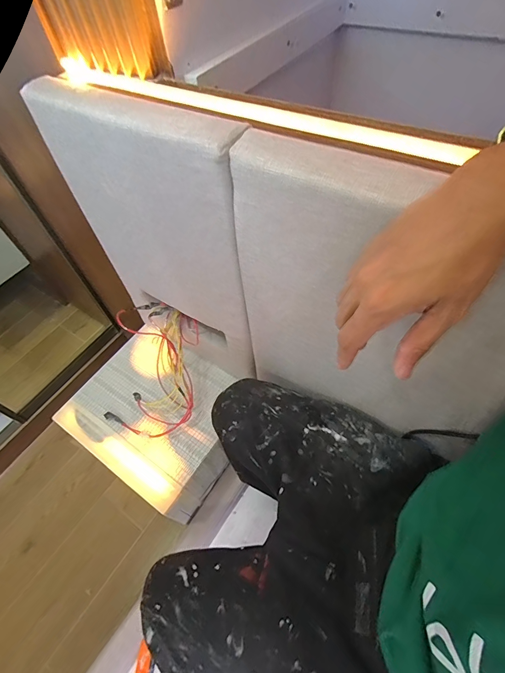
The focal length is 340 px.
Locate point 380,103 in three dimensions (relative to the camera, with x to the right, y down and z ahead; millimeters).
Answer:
(297, -543, 789)

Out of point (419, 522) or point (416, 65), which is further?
point (416, 65)

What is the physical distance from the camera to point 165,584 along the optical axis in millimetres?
500

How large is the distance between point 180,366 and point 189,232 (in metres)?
0.327

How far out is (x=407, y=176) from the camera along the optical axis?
0.922 feet

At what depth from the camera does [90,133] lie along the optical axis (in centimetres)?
42.9

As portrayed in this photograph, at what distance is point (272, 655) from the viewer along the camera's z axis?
16.54 inches

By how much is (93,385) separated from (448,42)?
39.08 inches

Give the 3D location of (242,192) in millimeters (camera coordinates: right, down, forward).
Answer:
(-11, -152, 359)

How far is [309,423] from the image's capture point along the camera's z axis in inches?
20.56

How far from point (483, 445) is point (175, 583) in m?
0.455

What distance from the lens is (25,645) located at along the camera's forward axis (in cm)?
98.5

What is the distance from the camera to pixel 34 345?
1.534 m

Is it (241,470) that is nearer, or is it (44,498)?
(241,470)

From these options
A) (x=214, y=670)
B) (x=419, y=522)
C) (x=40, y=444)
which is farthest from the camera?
(x=40, y=444)

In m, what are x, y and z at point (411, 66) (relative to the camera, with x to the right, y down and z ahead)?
(0.322, -0.546, 0.688)

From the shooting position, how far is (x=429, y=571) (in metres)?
0.346

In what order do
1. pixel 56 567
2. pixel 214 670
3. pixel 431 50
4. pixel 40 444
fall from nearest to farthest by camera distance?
pixel 214 670, pixel 431 50, pixel 56 567, pixel 40 444

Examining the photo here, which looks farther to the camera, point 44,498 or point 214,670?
point 44,498

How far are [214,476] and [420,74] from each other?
95.5 cm

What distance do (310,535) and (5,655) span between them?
1.116m

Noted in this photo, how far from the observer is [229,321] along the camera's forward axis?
1.936ft

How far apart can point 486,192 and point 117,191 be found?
0.459 metres
